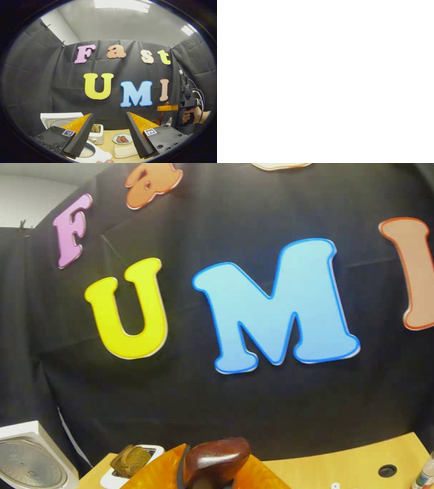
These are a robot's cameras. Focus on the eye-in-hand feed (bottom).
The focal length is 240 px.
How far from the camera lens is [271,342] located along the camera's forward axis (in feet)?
1.62

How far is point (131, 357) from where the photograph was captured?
62.4 cm

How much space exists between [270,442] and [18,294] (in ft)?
4.30

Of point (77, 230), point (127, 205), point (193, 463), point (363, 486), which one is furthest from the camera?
point (77, 230)

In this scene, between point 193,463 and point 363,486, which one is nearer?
point 193,463

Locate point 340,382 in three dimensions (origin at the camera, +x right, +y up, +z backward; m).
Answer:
(0.283, -0.138, -0.452)

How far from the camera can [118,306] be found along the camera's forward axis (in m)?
0.63

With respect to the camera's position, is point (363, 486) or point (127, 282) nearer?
point (363, 486)

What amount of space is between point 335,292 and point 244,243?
9.36 inches

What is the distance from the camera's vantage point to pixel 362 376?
43.3 cm

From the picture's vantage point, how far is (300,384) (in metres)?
0.48

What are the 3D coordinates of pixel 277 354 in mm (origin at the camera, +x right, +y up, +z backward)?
(136, -69, -492)

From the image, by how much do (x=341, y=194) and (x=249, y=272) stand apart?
0.34 metres

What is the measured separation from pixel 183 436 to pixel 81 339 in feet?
1.69

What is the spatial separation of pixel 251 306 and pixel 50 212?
3.530 feet

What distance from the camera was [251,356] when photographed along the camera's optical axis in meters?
0.52

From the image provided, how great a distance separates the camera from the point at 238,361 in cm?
52.7

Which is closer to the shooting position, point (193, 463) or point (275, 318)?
point (193, 463)

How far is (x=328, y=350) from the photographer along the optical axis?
0.45m

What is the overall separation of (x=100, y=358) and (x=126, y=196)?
0.63 m

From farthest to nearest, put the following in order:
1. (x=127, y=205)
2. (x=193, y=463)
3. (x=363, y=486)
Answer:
(x=127, y=205), (x=363, y=486), (x=193, y=463)

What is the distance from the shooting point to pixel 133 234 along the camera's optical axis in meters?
0.60

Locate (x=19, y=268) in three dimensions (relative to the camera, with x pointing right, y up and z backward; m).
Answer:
(-1.033, 0.391, -0.846)
